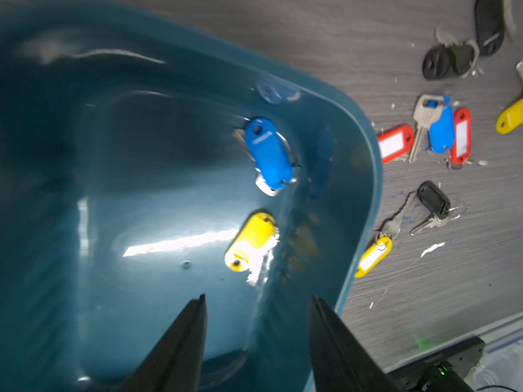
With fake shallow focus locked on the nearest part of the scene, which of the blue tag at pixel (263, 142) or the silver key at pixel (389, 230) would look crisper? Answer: the blue tag
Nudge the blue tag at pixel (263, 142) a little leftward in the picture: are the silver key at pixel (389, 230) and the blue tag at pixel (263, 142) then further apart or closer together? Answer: further apart
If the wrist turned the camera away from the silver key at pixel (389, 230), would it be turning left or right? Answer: left
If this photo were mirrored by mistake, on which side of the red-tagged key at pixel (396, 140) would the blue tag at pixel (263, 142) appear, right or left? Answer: right
